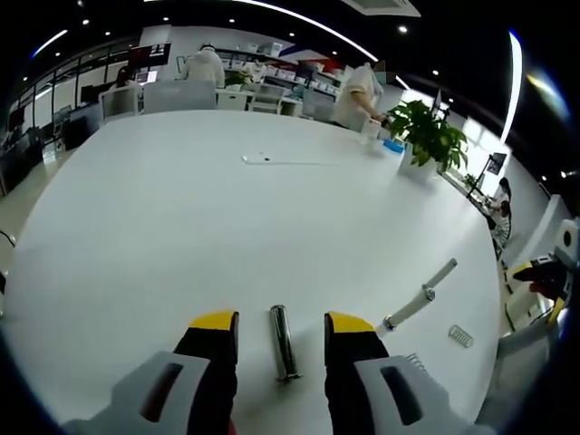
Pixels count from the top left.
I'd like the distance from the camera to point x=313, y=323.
around 5.6 inches
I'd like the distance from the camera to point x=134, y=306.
around 4.3 inches
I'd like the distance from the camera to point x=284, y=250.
around 7.8 inches
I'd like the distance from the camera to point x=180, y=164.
around 11.1 inches
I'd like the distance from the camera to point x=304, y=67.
around 117.2 inches
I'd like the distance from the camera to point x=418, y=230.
around 12.5 inches
